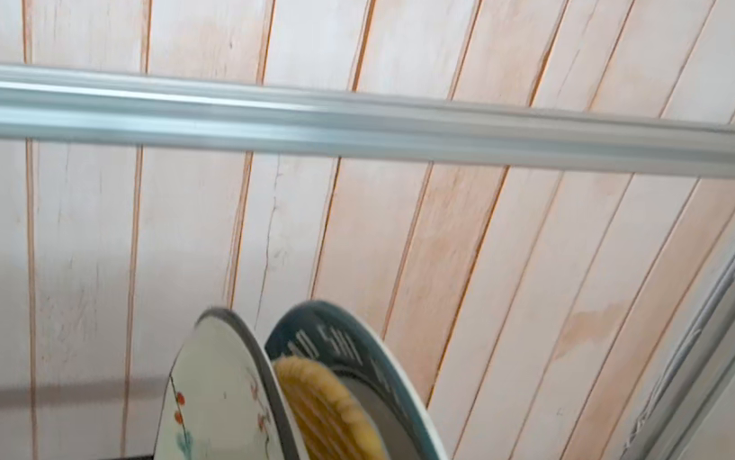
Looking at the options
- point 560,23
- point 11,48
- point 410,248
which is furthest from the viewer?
point 410,248

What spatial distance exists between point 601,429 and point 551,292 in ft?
0.712

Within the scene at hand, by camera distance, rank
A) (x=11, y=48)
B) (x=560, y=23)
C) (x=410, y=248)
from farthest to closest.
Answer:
(x=410, y=248)
(x=560, y=23)
(x=11, y=48)

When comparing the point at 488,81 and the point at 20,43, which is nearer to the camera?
the point at 20,43

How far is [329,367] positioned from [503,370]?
431 mm

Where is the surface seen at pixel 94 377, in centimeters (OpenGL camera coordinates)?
(-21.5, -10.7, -45.6)

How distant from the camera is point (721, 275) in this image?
646 millimetres

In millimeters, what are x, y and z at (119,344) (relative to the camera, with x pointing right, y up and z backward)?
(-193, -81, -450)

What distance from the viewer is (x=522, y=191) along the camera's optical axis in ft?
1.681

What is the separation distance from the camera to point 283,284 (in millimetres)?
477

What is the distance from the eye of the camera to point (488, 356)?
60.1 centimetres

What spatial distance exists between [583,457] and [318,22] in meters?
0.569

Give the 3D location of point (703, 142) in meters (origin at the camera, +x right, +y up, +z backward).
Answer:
(0.238, 0.062, -0.477)

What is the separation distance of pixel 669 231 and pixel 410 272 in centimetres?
24.8

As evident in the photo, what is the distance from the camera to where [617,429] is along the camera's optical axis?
0.730 metres

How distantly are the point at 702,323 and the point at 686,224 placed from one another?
126 mm

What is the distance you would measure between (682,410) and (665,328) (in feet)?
0.306

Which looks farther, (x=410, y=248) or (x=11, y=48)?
(x=410, y=248)

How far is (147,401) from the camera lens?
48.6cm

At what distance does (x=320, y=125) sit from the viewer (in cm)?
36.8

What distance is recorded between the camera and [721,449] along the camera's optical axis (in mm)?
684

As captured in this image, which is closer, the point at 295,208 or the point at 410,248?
the point at 295,208

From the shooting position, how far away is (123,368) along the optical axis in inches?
18.19
